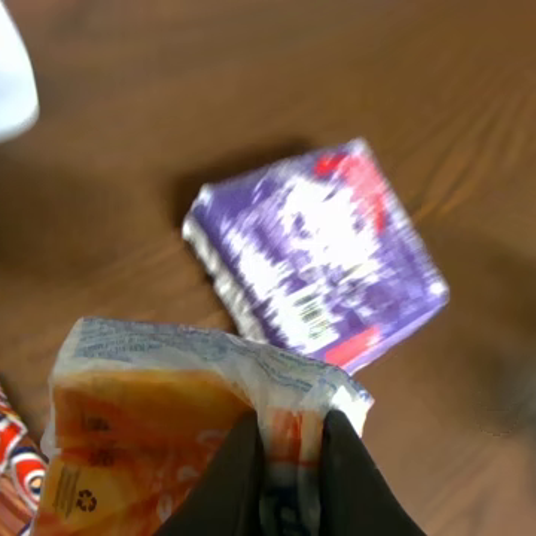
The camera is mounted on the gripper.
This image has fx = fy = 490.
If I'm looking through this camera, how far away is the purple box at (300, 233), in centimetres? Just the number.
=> 27.2
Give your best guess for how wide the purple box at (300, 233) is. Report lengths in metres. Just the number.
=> 0.127
